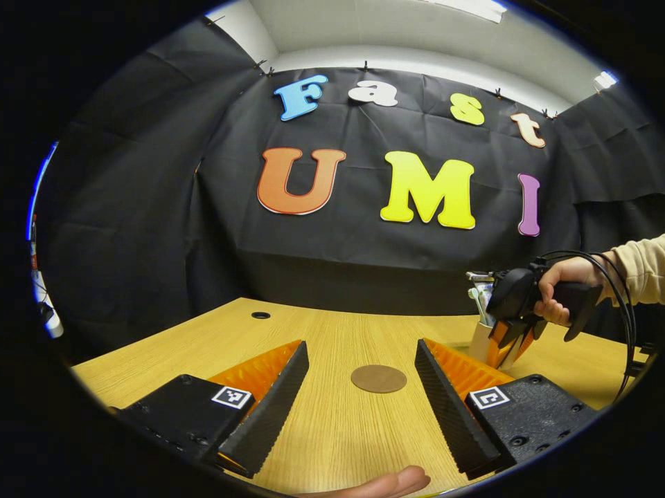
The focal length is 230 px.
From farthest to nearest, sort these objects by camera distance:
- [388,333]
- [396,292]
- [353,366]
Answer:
[396,292], [388,333], [353,366]

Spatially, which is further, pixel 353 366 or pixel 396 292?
pixel 396 292

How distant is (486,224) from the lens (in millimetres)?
675

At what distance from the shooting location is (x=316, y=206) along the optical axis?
704 millimetres

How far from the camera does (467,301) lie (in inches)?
26.42

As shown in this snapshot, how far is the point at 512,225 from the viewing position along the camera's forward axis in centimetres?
65.2

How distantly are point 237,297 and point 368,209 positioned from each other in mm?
559

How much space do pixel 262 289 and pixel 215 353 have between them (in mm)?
386

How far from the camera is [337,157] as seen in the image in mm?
721

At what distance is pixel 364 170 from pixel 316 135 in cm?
25.4

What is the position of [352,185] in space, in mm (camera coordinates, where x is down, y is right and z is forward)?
(-245, 62, 716)

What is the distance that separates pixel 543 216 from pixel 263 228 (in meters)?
1.174

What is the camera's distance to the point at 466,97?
0.716 m

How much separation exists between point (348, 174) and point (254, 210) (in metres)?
0.347

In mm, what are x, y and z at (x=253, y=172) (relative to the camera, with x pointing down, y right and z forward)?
(-305, -289, 706)

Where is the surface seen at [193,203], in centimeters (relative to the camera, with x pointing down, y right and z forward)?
(-17.5, -48.9, 63.5)

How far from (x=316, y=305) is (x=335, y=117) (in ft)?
2.657

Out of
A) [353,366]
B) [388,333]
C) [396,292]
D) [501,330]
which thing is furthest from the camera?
[396,292]

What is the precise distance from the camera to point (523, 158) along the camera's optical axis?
2.175 feet

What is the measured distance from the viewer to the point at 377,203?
28.03 inches

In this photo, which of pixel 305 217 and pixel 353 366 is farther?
pixel 305 217

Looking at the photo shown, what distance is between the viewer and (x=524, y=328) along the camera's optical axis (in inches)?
7.96
